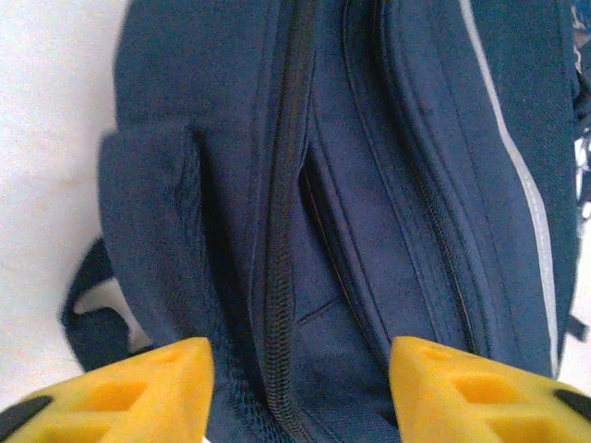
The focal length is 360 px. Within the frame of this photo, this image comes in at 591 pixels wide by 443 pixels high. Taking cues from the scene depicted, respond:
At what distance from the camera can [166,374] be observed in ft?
0.24

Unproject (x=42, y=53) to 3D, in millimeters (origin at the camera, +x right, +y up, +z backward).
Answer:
(-99, 65, -141)

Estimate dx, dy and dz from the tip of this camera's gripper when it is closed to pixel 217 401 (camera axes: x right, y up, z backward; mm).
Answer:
(-26, -21, -17)

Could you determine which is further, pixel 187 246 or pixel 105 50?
pixel 105 50

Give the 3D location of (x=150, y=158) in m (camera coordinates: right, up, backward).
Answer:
(-0.041, 0.018, -0.102)

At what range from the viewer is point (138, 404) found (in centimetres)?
6.2

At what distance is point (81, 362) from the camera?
0.458 ft

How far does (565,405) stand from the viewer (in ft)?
0.20

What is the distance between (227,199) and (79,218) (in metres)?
0.08

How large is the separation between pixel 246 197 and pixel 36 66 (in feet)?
0.35

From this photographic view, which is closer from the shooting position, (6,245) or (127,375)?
(127,375)

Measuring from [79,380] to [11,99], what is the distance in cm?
12.1

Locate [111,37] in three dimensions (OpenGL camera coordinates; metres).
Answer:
(-0.079, 0.079, -0.154)

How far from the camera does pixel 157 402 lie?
63mm

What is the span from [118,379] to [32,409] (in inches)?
0.56

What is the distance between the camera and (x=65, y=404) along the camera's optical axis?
62 millimetres

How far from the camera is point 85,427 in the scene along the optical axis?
59mm

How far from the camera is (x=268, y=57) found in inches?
3.92

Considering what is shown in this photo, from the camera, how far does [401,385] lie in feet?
0.28

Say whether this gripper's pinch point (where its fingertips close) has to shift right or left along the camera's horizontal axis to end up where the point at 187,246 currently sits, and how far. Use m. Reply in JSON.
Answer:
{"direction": "left", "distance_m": 0.032}

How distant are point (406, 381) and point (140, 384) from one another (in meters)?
0.06

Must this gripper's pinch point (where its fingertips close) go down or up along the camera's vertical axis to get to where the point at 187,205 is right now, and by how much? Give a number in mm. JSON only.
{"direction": "up", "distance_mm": 39}

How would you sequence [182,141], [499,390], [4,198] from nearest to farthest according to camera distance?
1. [499,390]
2. [182,141]
3. [4,198]

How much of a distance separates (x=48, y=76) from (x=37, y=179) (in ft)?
0.14

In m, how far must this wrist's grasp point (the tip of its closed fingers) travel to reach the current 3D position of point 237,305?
0.03

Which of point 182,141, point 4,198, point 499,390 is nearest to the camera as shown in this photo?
point 499,390

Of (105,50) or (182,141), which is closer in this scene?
(182,141)
